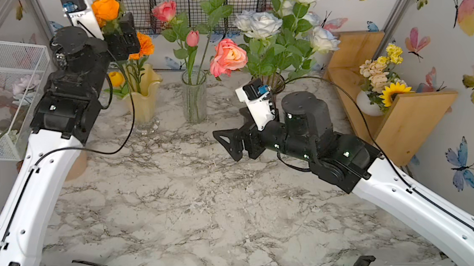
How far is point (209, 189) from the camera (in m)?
0.93
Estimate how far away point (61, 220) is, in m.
0.87
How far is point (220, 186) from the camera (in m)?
0.94
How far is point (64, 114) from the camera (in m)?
0.47
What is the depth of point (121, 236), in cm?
84.7
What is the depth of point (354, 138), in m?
0.52
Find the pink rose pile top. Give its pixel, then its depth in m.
(228, 56), 0.666 m
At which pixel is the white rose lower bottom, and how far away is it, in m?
(265, 55), 0.838 m
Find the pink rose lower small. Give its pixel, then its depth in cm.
(192, 38), 87.3 cm
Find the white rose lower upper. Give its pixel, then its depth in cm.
(244, 20), 81.3 cm
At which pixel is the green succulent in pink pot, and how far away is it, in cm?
(75, 173), 96.0 cm
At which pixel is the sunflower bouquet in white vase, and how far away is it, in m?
(376, 76), 0.885 m
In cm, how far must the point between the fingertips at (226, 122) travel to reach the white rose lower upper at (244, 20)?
28.5
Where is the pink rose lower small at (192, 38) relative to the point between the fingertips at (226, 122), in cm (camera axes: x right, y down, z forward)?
-8.0, -21.8, 18.0
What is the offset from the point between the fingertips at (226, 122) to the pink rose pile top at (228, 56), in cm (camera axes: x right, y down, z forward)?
0.2, -14.0, -2.8
